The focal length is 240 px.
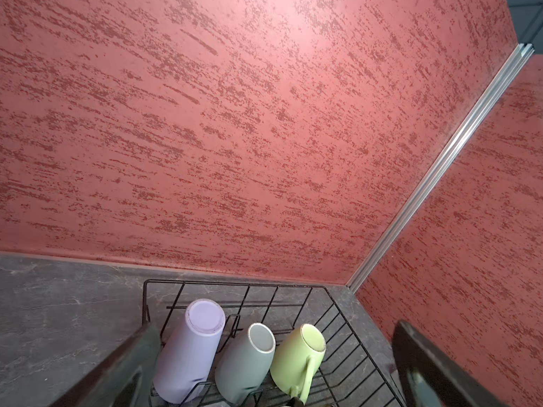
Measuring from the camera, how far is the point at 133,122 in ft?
1.405

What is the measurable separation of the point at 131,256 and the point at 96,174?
20.7 cm

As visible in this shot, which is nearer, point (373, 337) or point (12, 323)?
point (12, 323)

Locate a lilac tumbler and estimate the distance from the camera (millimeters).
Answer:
(188,354), 332 millimeters

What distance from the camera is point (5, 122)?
14.60 inches

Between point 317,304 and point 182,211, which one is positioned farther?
point 317,304

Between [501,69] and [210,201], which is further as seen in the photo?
[501,69]

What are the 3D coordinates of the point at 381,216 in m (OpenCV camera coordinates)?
(0.405, 0.043, 0.864)

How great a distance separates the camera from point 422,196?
33.59 inches

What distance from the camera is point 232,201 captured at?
58.7cm

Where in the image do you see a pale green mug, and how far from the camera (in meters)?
(294, 358), 0.441 meters

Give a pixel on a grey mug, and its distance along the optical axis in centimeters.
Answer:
(243,366), 37.8 centimeters

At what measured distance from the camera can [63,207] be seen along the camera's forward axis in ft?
1.516

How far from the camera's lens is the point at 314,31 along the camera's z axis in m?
0.456

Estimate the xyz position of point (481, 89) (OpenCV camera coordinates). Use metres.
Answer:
(0.667, -0.339, 0.733)

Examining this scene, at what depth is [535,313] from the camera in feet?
1.933

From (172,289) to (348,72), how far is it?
2.008ft

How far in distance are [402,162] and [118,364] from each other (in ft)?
2.792

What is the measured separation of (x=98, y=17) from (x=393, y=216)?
957 millimetres

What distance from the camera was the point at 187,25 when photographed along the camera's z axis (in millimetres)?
384
